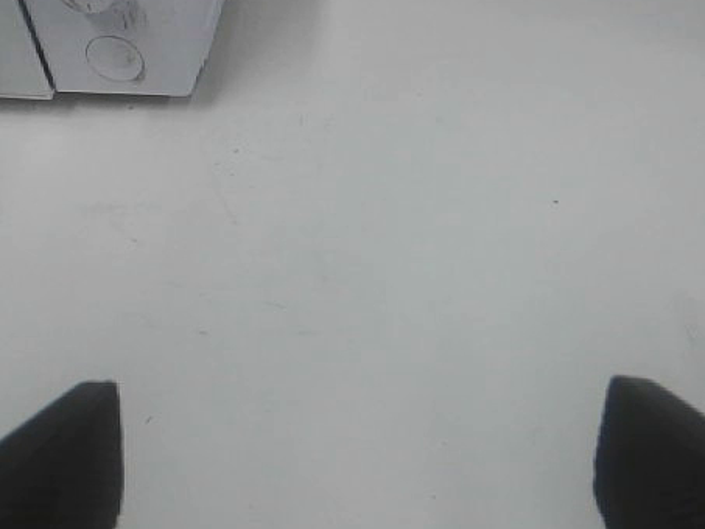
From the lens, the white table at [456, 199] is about 48.5 cm away.
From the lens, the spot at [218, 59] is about 57.7 cm away.
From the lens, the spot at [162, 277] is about 44.6 cm away.
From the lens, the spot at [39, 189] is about 49.1 cm away.
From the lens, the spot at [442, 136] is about 52.3 cm away.
